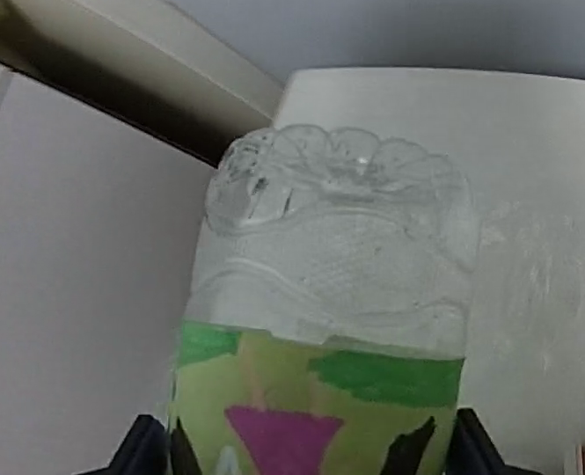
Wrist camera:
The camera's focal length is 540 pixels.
Depth estimate for the point at (171, 121), please. I need it in cm.

Approximately 39cm.

the point at (207, 281) further from lens than the point at (221, 121)
Write 1 for yes and 0 for no.

0

How far would I have to move to get from the point at (135, 303) to the point at (569, 295) in a straight line, in cm?

Approximately 30cm.

In this picture, how far from the camera is the point at (569, 295), in cm?

Approximately 19cm.

I want to know how far the point at (135, 303) is from the camera. I need it in cm.

Approximately 38cm.

I want the one farther from the camera, the point at (194, 1) or the point at (485, 473).

The point at (194, 1).

Work out how far the point at (207, 281) is from the point at (221, 121). I need it in cm.

Approximately 30cm.

